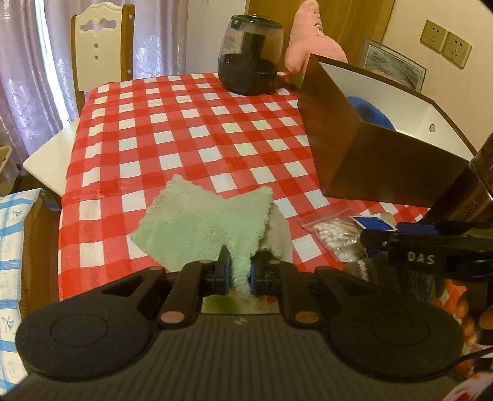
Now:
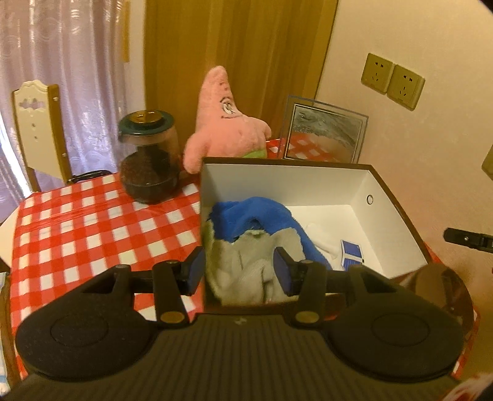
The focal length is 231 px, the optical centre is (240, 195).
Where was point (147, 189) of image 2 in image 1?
[249, 77]
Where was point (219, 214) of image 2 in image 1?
hidden
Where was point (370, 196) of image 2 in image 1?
[432, 125]
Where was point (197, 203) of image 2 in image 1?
[293, 101]
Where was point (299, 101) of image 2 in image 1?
[373, 43]
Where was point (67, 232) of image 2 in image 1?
[156, 106]
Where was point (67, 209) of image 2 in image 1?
[154, 92]
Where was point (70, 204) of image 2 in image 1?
[157, 88]
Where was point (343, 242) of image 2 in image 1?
hidden
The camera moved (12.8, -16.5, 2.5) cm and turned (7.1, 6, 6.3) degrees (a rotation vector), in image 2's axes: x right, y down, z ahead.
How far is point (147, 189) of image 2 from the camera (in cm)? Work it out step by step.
Same point in image 1: (249, 77)
Lens distortion: too large to triangulate
Estimated depth ≈ 40.5 cm
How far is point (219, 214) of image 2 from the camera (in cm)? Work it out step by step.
Same point in image 1: hidden, so can't triangulate
Estimated depth ≈ 42.5 cm
